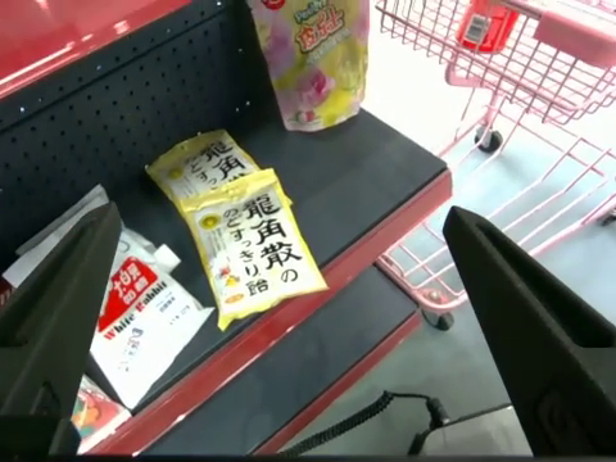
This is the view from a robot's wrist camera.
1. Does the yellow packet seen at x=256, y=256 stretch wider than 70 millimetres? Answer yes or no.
Yes
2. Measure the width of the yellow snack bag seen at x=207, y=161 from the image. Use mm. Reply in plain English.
My estimate is 126 millimetres.
